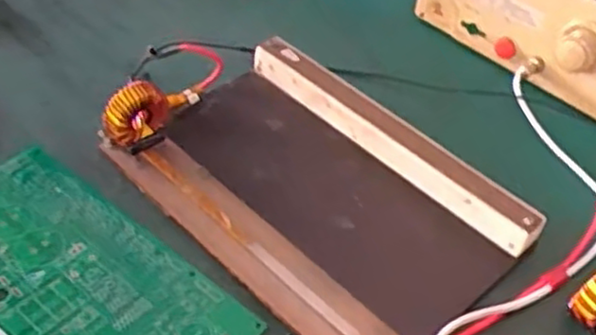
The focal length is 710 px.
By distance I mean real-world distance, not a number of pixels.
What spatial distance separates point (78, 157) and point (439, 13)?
394mm

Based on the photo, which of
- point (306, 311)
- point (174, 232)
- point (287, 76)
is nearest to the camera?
point (306, 311)

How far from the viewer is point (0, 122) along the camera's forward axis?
59.1 centimetres

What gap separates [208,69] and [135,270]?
19.6 cm

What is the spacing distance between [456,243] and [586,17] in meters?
0.240

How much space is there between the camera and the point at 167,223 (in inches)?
20.84

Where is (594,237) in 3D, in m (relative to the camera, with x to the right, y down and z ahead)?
(0.231, 0.054, 0.552)

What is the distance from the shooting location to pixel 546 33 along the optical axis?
2.159 feet

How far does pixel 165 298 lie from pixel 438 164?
0.770 ft

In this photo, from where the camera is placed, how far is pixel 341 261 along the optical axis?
21.03 inches

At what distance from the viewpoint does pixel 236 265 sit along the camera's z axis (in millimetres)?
500

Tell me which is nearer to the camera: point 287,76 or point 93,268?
point 93,268

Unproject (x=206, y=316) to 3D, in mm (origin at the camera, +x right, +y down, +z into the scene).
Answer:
(-62, 102, 478)

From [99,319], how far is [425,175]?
0.883ft

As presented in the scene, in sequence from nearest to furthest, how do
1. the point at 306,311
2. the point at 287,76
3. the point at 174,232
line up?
the point at 306,311 < the point at 174,232 < the point at 287,76

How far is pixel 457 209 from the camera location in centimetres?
54.8

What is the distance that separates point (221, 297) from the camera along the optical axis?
489mm

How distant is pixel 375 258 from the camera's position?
52.9 cm

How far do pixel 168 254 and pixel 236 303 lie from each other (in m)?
0.065

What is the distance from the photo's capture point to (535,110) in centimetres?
65.8

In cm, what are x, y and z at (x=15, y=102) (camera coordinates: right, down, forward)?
(-24.1, -5.5, 60.7)

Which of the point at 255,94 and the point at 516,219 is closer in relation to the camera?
the point at 516,219

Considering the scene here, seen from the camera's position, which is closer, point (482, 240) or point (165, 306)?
point (165, 306)
